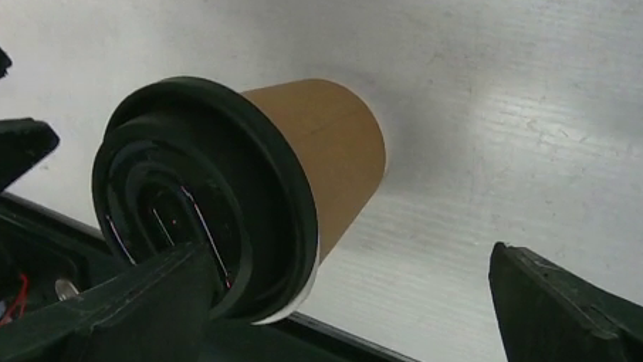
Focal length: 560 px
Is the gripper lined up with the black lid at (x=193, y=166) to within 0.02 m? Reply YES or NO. NO
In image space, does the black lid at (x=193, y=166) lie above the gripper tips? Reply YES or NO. YES
